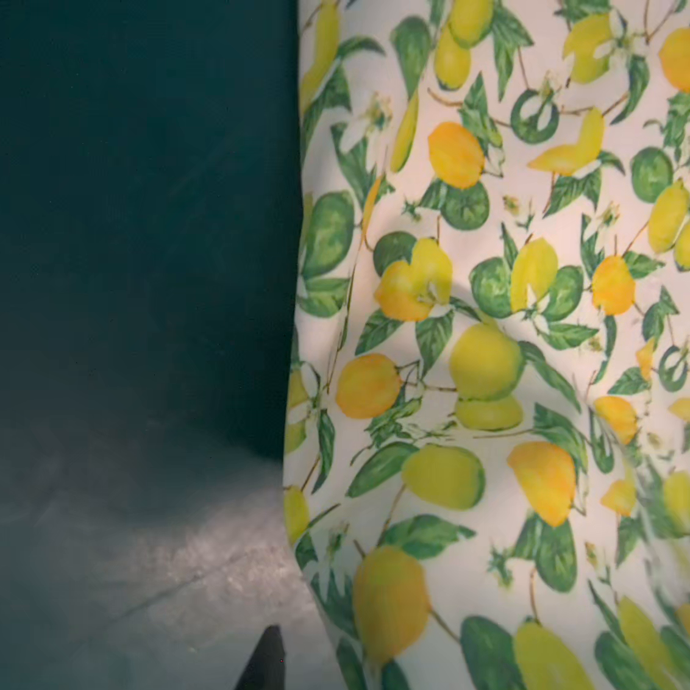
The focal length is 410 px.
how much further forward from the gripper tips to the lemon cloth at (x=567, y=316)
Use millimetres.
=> 100
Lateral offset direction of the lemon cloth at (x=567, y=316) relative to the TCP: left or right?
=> right
